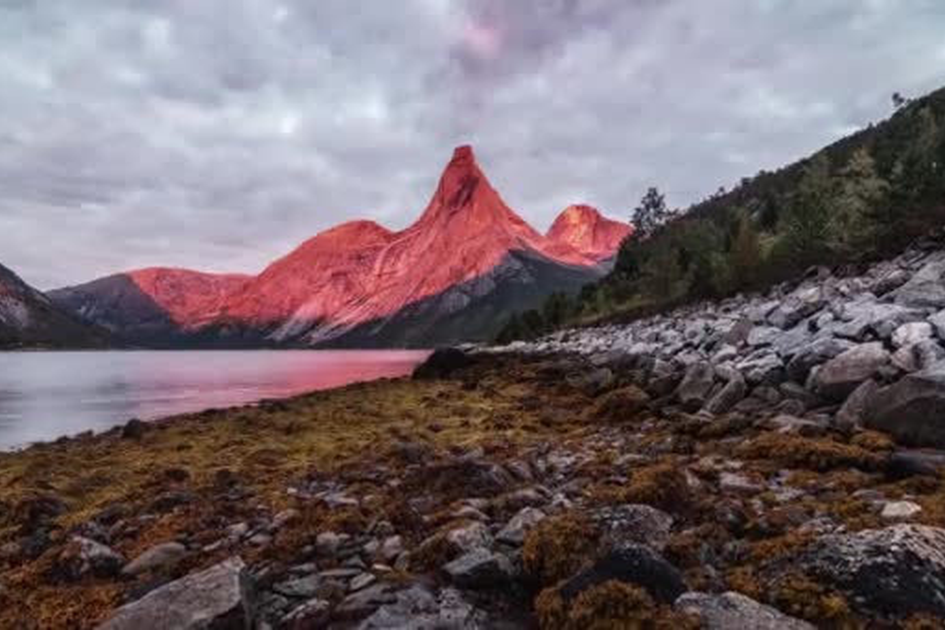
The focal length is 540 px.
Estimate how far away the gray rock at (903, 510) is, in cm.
512.1
